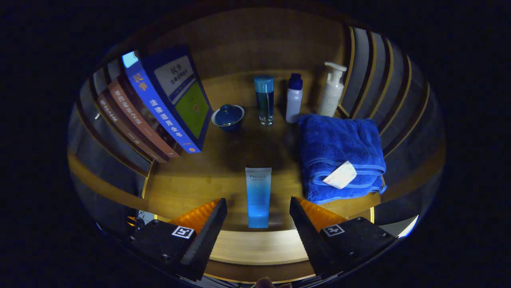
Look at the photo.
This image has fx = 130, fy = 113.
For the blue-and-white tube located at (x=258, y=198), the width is 4.1 centimeters.
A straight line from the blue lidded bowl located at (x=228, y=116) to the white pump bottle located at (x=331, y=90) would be 23.7 centimeters long.
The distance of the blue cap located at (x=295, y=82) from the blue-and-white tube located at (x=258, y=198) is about 25.7 centimeters.
